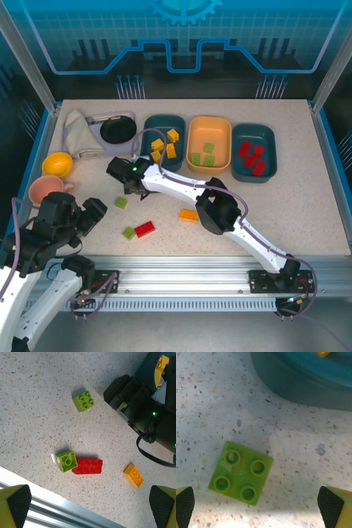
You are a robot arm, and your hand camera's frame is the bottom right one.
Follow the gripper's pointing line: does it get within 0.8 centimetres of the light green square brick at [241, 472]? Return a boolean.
false
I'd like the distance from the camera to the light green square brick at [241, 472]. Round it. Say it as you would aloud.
nine centimetres
